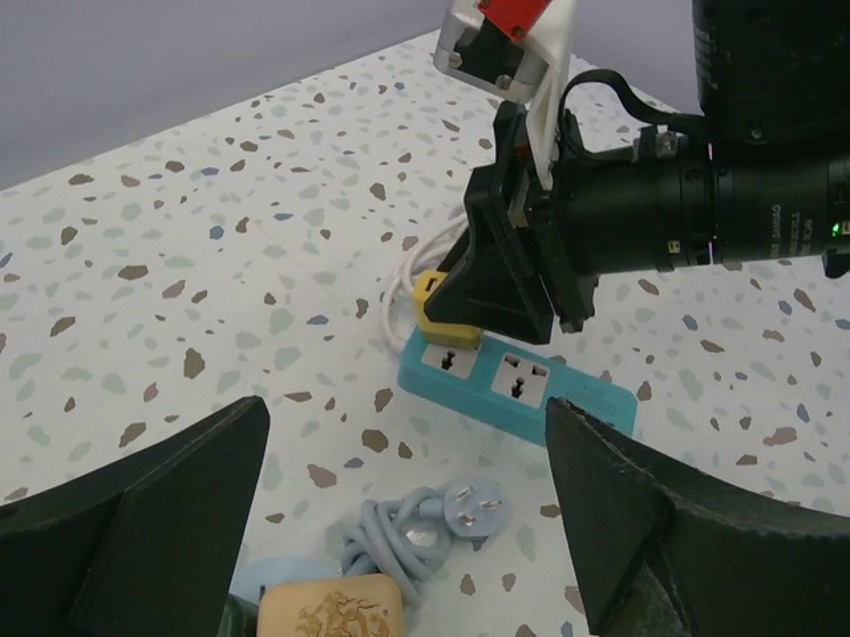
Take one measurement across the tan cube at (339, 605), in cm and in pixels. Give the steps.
True size: about 5.6 cm
Edges: (259, 605), (401, 605)
Size in the image = 401 - 259 = 142 px
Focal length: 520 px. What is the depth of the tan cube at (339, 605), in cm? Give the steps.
Depth = focal length * true size / size in the image = 520 * 5.6 / 142 = 20.5 cm
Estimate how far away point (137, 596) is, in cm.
8.2
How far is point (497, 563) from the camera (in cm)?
30.3
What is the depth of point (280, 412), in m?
0.344
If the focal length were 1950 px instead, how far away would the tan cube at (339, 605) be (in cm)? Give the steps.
Depth = focal length * true size / size in the image = 1950 * 5.6 / 142 = 76.9 cm
